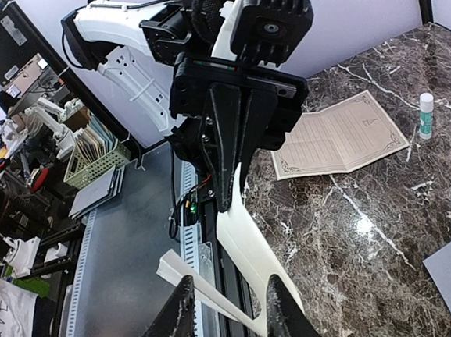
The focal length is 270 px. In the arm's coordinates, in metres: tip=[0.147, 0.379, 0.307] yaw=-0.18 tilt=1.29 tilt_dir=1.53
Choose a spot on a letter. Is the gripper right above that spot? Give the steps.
Letter: at (256, 247)
Going straight down, the gripper lands at: (330, 336)
Gap right in the image ~ -0.003 m
Gap up in the image ~ 0.036 m
Image right, in the arm's axes = (cos(yaw), sin(yaw)) = (cos(-0.18), sin(-0.18)) = (0.984, -0.179)
Image up, in the arm's axes = (-sin(yaw), cos(yaw)) = (0.179, 0.984)
Move = gap right * image right + gap up * image up = -0.003 * (0.984, -0.179) + 0.036 * (0.179, 0.984) = (0.003, 0.036) m
Target = tip + move = (0.147, 0.379) + (0.003, 0.036) = (0.150, 0.415) m
Length of the move = sqrt(0.003**2 + 0.036**2) = 0.036 m
Lined up (within 0.02 m)? 0.036 >= 0.02, so no
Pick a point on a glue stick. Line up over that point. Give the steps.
Glue stick: at (426, 115)
Going straight down, the gripper lands at: (330, 336)
Gap right in the image ~ 0.241 m
Gap up in the image ~ 0.262 m
Image right, in the arm's axes = (cos(yaw), sin(yaw)) = (cos(-0.18), sin(-0.18)) = (0.984, -0.179)
Image up, in the arm's axes = (-sin(yaw), cos(yaw)) = (0.179, 0.984)
Move = gap right * image right + gap up * image up = 0.241 * (0.984, -0.179) + 0.262 * (0.179, 0.984) = (0.284, 0.215) m
Target = tip + move = (0.147, 0.379) + (0.284, 0.215) = (0.431, 0.594) m
Length of the move = sqrt(0.284**2 + 0.215**2) = 0.356 m
Lined up before the move (within 0.02 m)? 0.356 >= 0.02, so no
